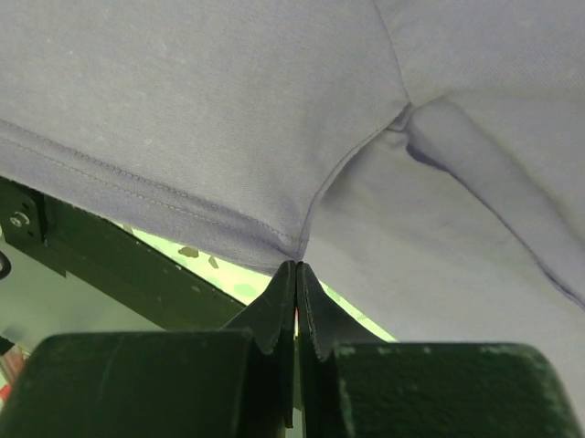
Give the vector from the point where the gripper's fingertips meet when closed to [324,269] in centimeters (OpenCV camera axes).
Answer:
(1.7, 0.9, 6.9)

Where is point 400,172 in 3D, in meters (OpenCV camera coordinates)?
(0.046, -0.024, 0.162)

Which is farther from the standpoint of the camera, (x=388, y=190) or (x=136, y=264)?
(x=136, y=264)

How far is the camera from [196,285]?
284mm

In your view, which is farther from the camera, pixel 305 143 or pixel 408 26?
pixel 305 143

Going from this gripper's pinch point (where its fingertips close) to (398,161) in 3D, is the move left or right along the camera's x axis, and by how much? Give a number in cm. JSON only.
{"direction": "right", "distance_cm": 4.5}

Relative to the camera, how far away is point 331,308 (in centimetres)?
9.3

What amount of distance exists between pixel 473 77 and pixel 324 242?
0.373 feet

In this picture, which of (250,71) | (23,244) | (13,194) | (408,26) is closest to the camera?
(408,26)

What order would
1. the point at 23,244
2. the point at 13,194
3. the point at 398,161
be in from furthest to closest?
the point at 23,244 → the point at 13,194 → the point at 398,161

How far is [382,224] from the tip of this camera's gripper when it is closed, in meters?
0.058

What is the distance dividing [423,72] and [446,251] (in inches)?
3.70

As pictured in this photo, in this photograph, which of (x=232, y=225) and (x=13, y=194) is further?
(x=13, y=194)

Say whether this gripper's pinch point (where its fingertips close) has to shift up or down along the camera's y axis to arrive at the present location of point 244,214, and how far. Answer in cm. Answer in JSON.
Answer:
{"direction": "up", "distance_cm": 2.3}

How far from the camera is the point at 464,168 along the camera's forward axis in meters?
0.147

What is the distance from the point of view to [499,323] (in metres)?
0.199

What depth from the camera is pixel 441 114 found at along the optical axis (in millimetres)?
137

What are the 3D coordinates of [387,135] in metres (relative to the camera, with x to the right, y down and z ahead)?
(0.038, -0.038, 0.155)

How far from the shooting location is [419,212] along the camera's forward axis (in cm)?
17.1

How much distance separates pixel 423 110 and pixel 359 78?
0.030 m

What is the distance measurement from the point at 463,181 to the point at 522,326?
10.1cm

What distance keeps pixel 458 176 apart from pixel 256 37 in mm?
97

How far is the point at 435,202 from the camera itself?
0.539ft

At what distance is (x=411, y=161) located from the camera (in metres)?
0.157

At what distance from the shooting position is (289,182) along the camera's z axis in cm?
16.1

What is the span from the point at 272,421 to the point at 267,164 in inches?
4.54

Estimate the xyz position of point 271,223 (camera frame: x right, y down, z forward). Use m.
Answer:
(-0.013, -0.001, 0.168)
